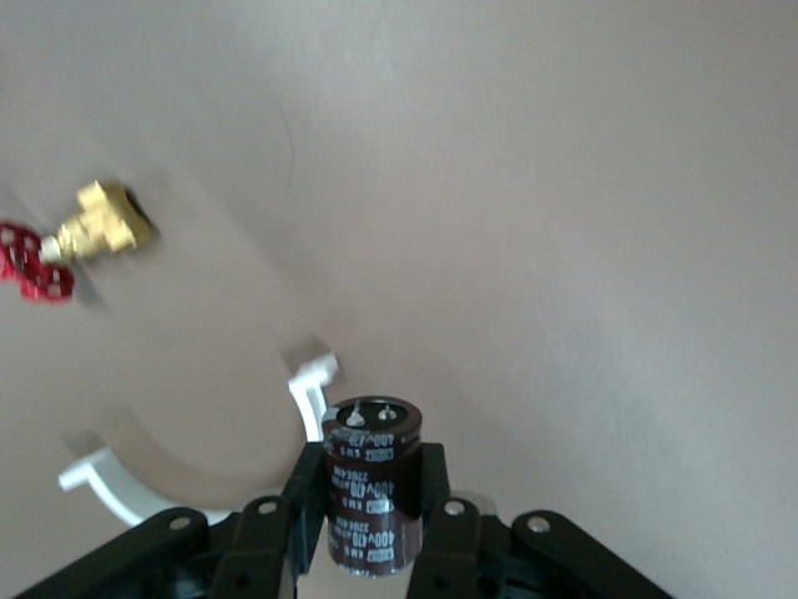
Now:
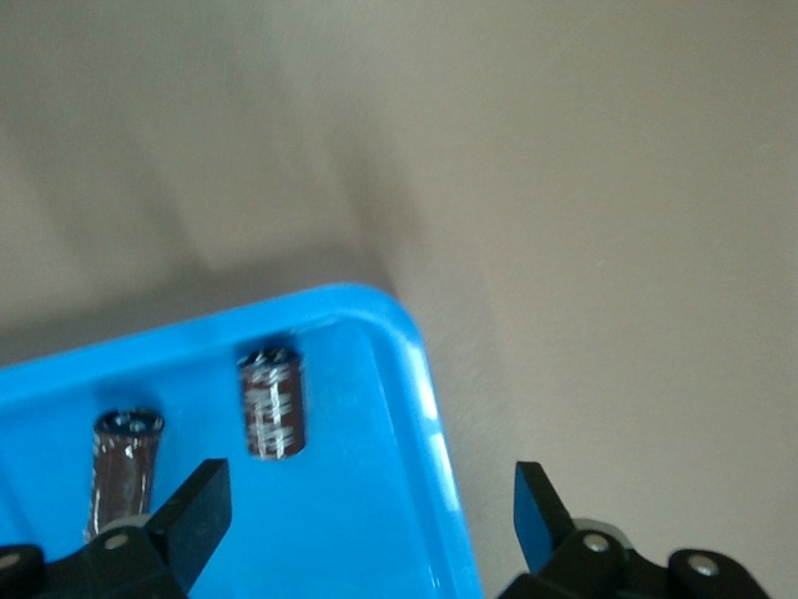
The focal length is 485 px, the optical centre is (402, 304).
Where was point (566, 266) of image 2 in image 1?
[769, 555]
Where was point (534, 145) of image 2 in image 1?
[720, 489]
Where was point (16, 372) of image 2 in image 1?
out of view
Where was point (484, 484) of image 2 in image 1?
out of view
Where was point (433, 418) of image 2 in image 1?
out of view
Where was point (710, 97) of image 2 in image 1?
out of view
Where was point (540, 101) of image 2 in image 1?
[718, 462]
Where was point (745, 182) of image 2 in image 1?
out of view
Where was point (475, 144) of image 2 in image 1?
[674, 499]
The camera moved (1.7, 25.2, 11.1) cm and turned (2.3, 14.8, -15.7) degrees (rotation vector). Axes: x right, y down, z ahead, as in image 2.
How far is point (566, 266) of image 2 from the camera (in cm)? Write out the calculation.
In image 1: (769, 555)
Lens distortion: small
With the camera's turn undone = (769, 555) rotated by (-2.3, -14.8, 15.7) degrees = (537, 612)
Disparity in y = 612 − 266 = 346 px
Pixels from centre = 612 − 304 = 308 px
Depth = (focal length × move down − pixels from centre × move ahead) / disparity = (485 × 25.2 − 308 × 11.1) / 346 = (12222 − 3418.8) / 346 = 8803.2 / 346 = 25.4 cm
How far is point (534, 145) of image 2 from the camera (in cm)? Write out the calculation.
In image 1: (720, 489)
Lens distortion: small
With the camera's turn undone = (720, 489) rotated by (-2.3, -14.8, 15.7) degrees = (513, 547)
Disparity in y = 547 − 145 = 402 px
Pixels from centre = 547 − 304 = 243 px
Depth = (focal length × move down − pixels from centre × move ahead) / disparity = (485 × 25.2 − 243 × 11.1) / 402 = (12222 − 2697.3) / 402 = 9524.7 / 402 = 23.7 cm
